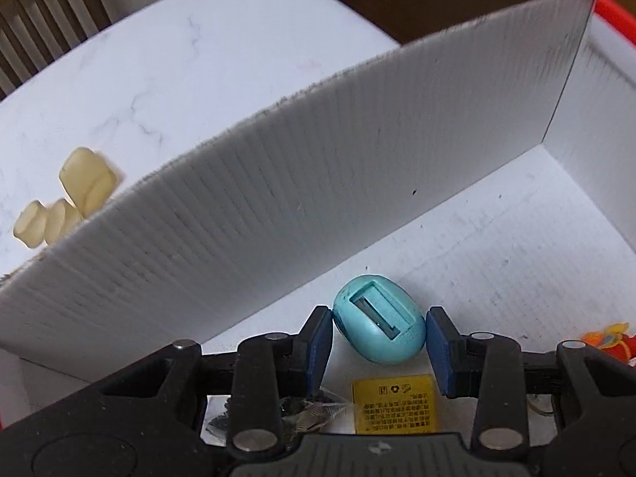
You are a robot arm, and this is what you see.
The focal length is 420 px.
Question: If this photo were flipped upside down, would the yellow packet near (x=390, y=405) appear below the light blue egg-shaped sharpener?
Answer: no

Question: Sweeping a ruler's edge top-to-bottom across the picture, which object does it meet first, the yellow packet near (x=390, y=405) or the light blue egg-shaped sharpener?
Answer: the light blue egg-shaped sharpener

